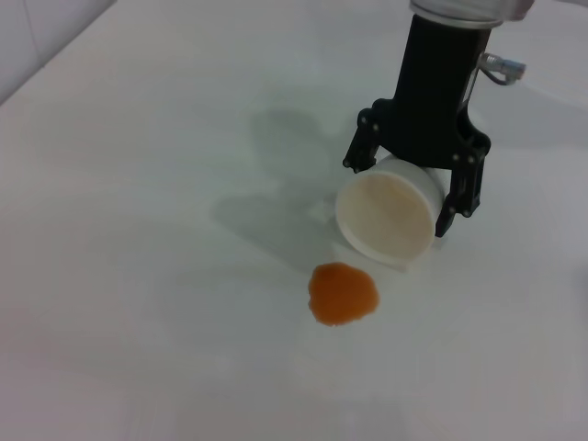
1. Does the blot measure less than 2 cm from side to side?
No.
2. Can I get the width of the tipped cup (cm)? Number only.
7.3
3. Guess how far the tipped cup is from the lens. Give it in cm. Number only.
40.2
